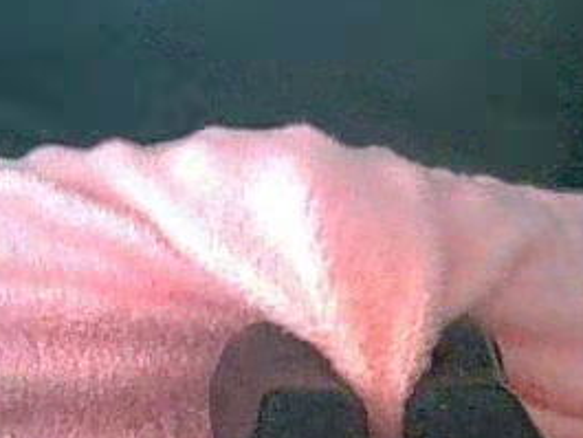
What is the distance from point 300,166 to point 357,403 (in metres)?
0.04

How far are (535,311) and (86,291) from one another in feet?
0.20

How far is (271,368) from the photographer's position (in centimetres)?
8.6

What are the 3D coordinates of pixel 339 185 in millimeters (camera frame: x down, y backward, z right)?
(-4, -109, 6)

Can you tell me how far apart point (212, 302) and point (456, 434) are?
1.68 inches

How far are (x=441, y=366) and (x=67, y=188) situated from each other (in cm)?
6.5

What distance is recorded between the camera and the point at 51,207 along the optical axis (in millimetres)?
122

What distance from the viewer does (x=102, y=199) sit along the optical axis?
0.12m

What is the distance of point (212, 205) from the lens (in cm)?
11.2

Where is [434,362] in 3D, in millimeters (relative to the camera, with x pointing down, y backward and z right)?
(14, -86, 14)

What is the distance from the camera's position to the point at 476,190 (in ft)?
0.45

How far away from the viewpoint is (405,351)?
0.09 meters

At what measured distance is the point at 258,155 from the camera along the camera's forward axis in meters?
0.12

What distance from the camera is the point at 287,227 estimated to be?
10.2 cm

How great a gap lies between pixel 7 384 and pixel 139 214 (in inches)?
1.14

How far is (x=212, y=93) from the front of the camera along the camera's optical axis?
543 mm

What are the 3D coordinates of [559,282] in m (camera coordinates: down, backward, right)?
(0.010, -0.134, 0.041)

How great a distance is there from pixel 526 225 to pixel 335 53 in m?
0.42
